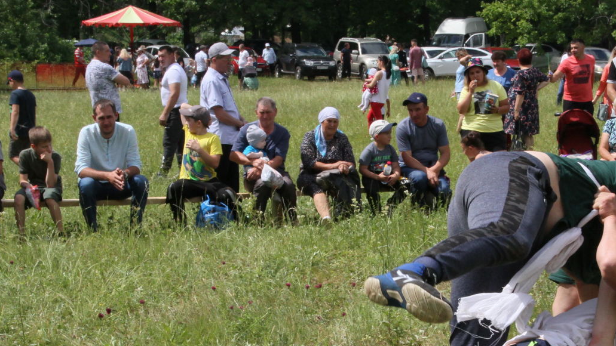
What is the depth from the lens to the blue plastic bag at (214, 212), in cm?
930.5
